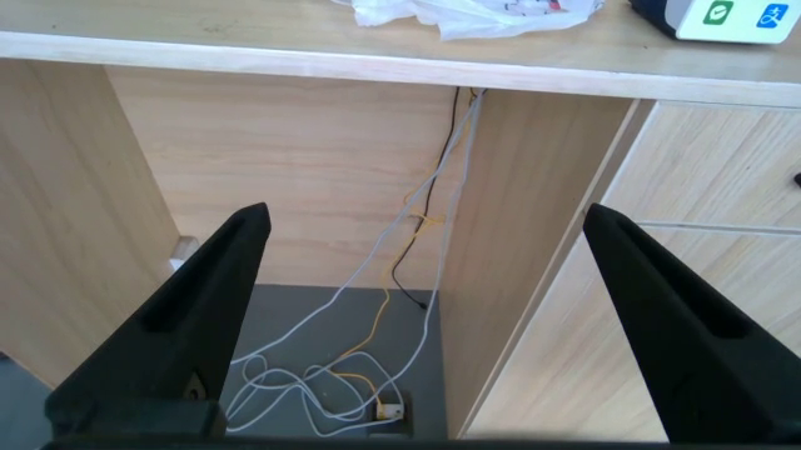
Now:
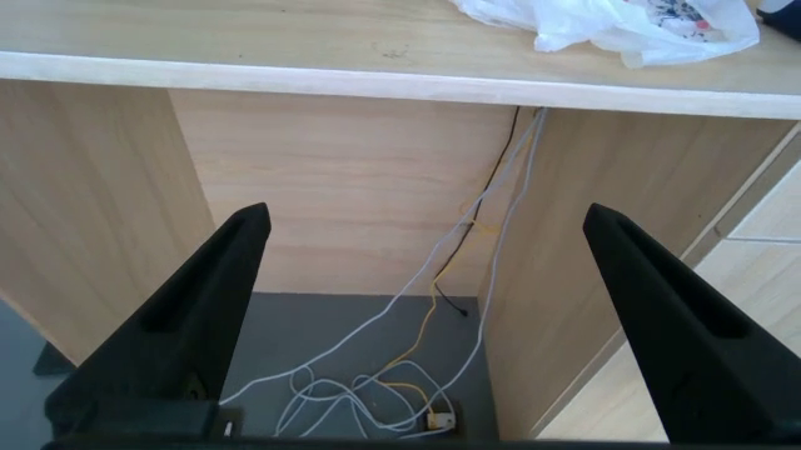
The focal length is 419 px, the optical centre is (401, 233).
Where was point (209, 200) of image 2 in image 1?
[163, 191]
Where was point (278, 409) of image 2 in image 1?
[228, 396]
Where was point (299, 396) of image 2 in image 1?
[250, 385]
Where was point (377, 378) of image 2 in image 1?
[329, 368]
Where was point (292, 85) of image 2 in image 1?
[84, 53]
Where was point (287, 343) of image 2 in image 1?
[243, 331]
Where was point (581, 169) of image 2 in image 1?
[504, 157]
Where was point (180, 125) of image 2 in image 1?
[124, 112]
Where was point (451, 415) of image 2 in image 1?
[399, 406]
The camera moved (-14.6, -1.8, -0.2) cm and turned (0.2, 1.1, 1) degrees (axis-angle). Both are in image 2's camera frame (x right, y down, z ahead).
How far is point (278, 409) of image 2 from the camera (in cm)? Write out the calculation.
Same point in image 1: (228, 396)
Lens distortion: small
Without the rotation = (228, 396) rotated by (-0.2, -1.1, -1) degrees = (221, 402)
Shift in x = 221 - 278 = -57 px
Pixels from centre = 221 - 401 = -180 px
Depth = (focal length * move right - pixels from centre * move ahead) / shift = (419 * (-14.6) - (-180) * (-0.2)) / (-57) = (-6117.4 - 36) / (-57) = -6153.4 / (-57) = 108.0 cm
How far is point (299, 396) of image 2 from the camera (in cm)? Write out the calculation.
Same point in image 1: (250, 385)
Lens distortion: small
Without the rotation = (250, 385) rotated by (-0.2, -1.1, -1) degrees = (243, 390)
Shift in x = 243 - 299 = -56 px
Pixels from centre = 243 - 401 = -158 px
Depth = (focal length * move right - pixels from centre * move ahead) / shift = (419 * (-14.6) - (-158) * (-0.2)) / (-56) = (-6117.4 - 31.6) / (-56) = -6149 / (-56) = 109.8 cm
